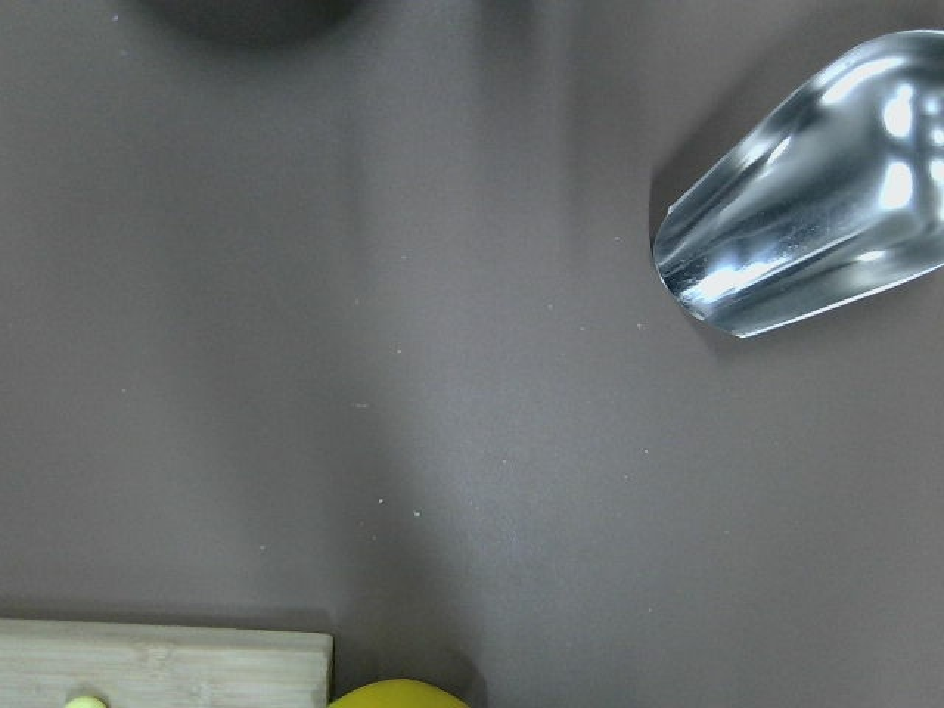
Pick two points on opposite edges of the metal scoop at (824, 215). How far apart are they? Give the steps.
True size: about 9.1 cm
Edges: (782, 104), (855, 298)
Apparent size = sqrt((855 - 782)^2 + (298 - 104)^2) = 207 px
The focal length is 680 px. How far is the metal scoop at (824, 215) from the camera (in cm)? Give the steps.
Depth = focal length * true size / apparent size = 680 * 9.1 / 207 = 29.9 cm
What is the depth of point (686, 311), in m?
0.328
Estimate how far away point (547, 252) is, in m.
0.320
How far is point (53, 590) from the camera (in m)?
0.350
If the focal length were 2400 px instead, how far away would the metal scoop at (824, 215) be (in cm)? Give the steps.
Depth = focal length * true size / apparent size = 2400 * 9.1 / 207 = 105.5 cm
